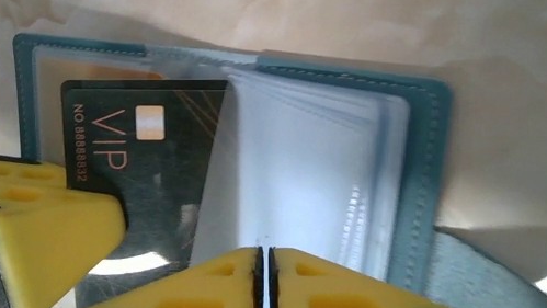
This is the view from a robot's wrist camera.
1. does the dark grey VIP card seen at x=144, y=156 fall within 10 cm of gripper tips
[A] Yes
[B] No
[A]
